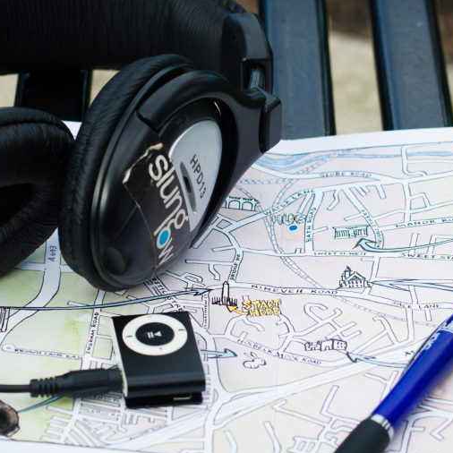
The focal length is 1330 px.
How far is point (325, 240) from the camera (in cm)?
59.7
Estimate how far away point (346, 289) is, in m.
0.577
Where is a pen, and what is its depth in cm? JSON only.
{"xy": [393, 409], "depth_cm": 52.0}
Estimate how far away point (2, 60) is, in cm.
62.0
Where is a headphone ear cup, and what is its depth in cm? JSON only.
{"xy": [94, 156], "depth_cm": 50.5}
